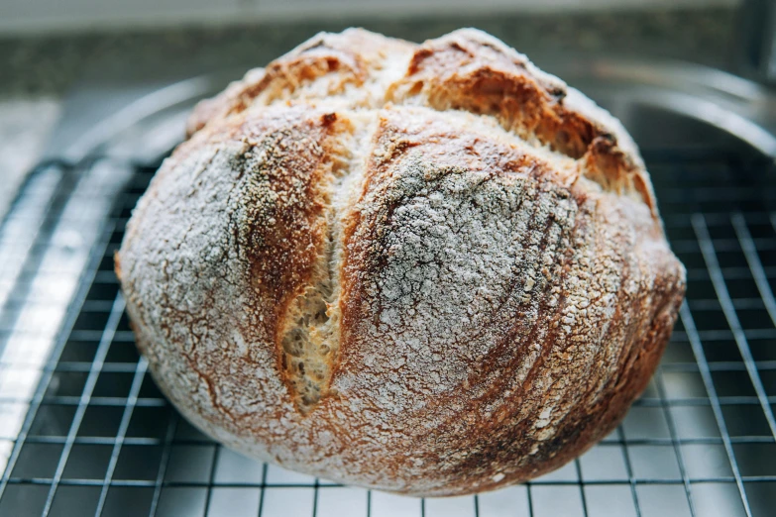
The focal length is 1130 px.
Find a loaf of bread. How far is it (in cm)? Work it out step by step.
Location: (401, 267)
Opposite edges: (120, 252), (683, 279)
Span in the image = √((683 − 120)² + (279 − 252)²) = 564 px
Actual span ≈ 22.0 cm
Depth = focal length × actual span / span in the image = 1130 × 22.0 / 564 = 44.1 cm
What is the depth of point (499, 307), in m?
0.42
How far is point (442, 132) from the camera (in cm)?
44.6
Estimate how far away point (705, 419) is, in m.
0.57
